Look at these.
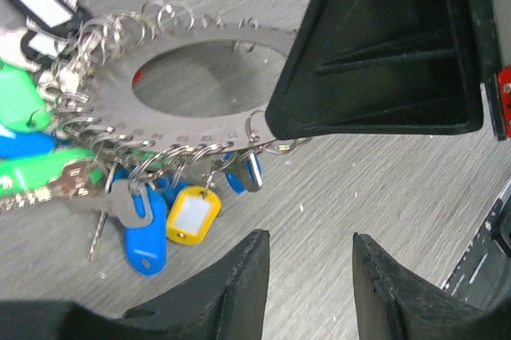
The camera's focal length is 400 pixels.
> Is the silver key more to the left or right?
Left.
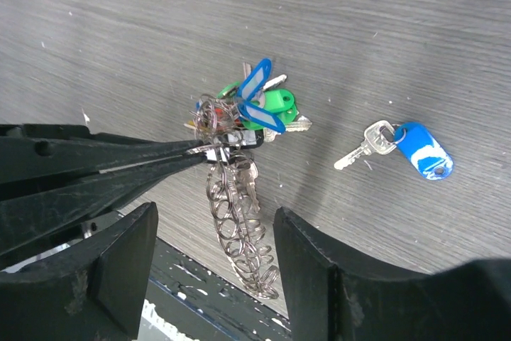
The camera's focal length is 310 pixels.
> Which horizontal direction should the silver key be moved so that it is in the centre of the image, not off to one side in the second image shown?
Left.
